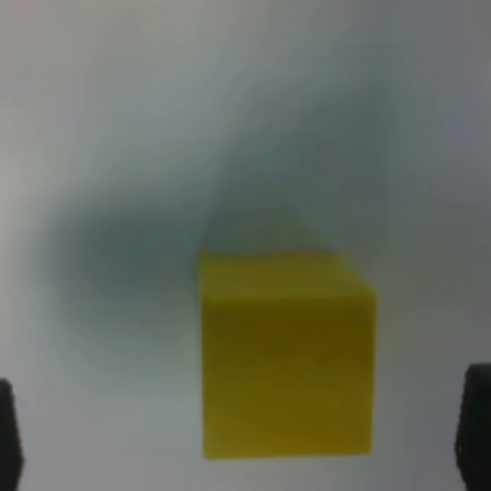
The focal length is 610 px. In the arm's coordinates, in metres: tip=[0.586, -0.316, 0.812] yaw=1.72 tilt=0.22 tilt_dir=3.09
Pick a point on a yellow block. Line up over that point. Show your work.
Yellow block: pixel (289, 317)
Where the gripper would land: (224, 370)
Offset right in the picture ≈ 0.015 m
Offset up in the picture ≈ 0.012 m
Picture right, in the arm's axes = (cos(yaw), sin(yaw)) = (cos(1.72), sin(1.72)) = (-0.149, 0.989)
Picture up, in the arm's axes = (-sin(yaw), cos(yaw)) = (-0.989, -0.149)
Move = offset right × picture right + offset up × picture up = 0.015 × (-0.149, 0.989) + 0.012 × (-0.989, -0.149) = (-0.014, 0.013) m
New position = tip + move = (0.586, -0.316) + (-0.014, 0.013) = (0.572, -0.303) m
Length of the move = √((-0.014)² + 0.013²) = 0.019 m
Lined up to begin with (within 0.02 m)? 0.019 < 0.02, so yes
